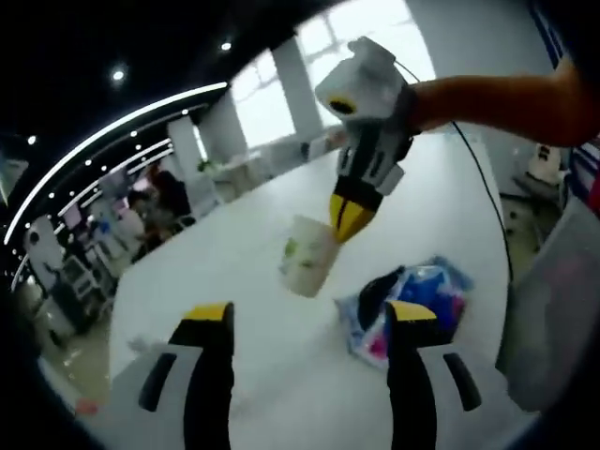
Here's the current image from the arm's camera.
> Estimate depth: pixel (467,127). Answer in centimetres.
139.8
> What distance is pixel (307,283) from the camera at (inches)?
7.9
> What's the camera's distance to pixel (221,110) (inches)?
168.2
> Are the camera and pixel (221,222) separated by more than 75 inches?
no
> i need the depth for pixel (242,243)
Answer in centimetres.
59.6
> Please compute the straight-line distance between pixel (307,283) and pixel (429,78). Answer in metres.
2.428
